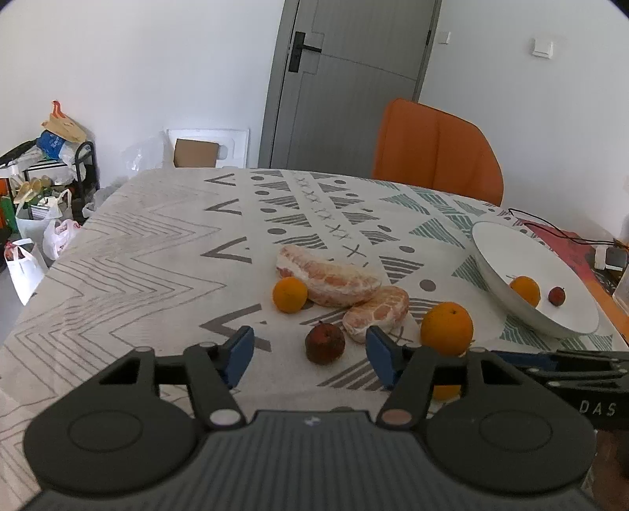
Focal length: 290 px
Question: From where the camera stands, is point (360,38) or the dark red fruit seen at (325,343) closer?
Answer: dark red fruit seen at (325,343)

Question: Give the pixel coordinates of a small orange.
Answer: (289,294)

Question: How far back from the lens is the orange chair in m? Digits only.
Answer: 0.740

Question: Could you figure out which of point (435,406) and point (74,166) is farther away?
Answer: point (74,166)

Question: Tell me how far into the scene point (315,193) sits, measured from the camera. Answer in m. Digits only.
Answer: 0.378

